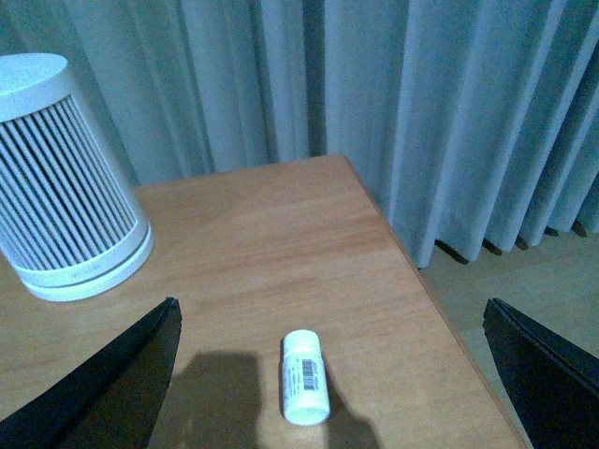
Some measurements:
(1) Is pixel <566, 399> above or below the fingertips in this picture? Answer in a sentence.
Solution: In the picture, pixel <566, 399> is below the fingertips.
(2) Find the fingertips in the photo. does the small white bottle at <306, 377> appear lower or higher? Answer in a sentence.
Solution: In the photo, the small white bottle at <306, 377> appears lower than the fingertips.
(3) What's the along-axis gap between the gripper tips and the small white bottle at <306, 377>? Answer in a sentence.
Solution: In the gripper's forward direction, the gap from the tips to the small white bottle at <306, 377> measures 8.1 cm.
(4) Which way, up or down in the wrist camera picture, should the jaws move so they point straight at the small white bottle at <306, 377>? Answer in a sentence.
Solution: The gripper, to aim squarely at the small white bottle at <306, 377>, must move in the image down.
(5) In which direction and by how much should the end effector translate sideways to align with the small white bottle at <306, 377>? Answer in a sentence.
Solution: Compared with the fingertips, the small white bottle at <306, 377> sits off to the side by 0.4 cm left.
